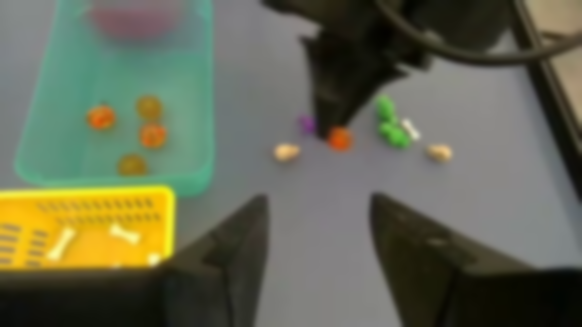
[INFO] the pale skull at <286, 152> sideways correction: 1.3 cm to the left
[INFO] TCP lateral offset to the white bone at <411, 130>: 12.3 cm to the right
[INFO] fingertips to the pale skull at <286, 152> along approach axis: 17.3 cm
